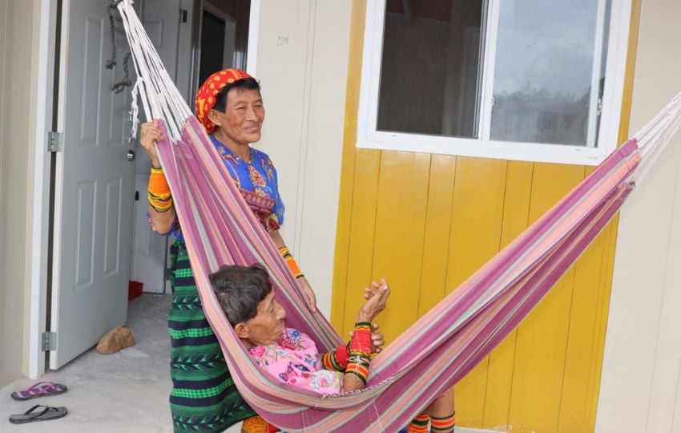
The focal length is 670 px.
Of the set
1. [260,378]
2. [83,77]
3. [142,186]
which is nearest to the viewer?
[260,378]

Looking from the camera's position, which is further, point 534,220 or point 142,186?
point 142,186

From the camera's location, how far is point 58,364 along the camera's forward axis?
3.12 meters

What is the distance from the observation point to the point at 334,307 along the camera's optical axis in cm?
275

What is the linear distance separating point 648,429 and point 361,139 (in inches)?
65.5

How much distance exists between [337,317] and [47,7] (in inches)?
71.5

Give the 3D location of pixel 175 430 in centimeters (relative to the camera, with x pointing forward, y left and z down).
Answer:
(184, 46, 59)

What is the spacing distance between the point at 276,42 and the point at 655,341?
1.93 m

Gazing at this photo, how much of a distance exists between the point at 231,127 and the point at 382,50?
1000 millimetres

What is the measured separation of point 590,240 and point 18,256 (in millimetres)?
2397

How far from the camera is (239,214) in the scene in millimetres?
1835

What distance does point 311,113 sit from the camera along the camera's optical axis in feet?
8.77

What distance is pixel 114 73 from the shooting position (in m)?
3.48

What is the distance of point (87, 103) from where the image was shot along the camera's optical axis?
10.5 ft

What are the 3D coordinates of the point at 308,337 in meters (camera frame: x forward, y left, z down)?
(1.93, 0.09, 0.35)

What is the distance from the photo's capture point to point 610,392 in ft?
8.86

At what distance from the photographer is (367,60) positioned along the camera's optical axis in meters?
2.64

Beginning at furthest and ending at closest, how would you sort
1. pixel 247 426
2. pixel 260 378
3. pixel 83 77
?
pixel 83 77 > pixel 247 426 > pixel 260 378

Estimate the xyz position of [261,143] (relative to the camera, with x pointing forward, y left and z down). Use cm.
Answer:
(271, 32, -30)

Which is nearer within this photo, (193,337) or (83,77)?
(193,337)

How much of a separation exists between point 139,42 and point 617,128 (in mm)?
1831

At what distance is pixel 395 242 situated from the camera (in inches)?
106
